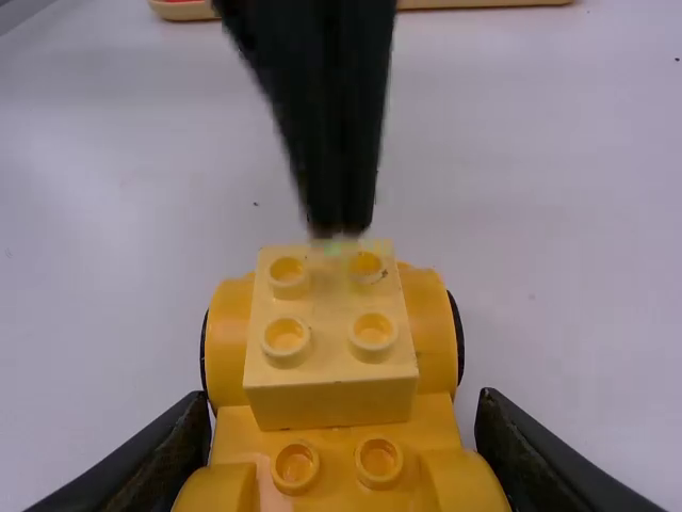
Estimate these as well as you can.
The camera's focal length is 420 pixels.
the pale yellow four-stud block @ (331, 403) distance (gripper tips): 0.018 meters
